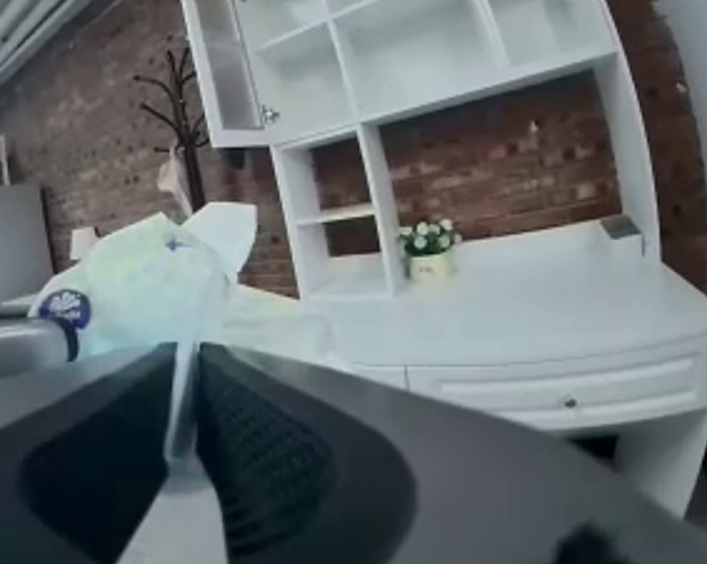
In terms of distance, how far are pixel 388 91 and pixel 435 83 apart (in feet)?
0.519

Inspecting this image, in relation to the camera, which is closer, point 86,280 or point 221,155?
point 86,280

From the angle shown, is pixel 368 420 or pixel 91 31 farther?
pixel 91 31

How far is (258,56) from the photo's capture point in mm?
1075

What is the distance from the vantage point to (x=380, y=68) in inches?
47.22

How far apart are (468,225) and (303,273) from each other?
576 millimetres

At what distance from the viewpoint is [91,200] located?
1.910 meters

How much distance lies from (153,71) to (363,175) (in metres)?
1.211

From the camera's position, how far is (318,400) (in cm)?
8.8

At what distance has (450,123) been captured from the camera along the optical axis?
125.8 cm

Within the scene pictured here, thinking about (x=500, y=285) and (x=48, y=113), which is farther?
(x=48, y=113)

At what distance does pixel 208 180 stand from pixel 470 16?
48.95 inches

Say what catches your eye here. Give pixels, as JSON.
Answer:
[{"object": "pack", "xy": [133, 270]}]

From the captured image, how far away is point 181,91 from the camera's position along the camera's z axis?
129.7cm

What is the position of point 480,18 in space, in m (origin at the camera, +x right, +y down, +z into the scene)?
(0.390, -0.643, 0.893)

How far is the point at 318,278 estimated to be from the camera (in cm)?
134.4

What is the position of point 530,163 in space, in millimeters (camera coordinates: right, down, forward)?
(586, -340, 1239)

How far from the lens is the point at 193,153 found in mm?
1306
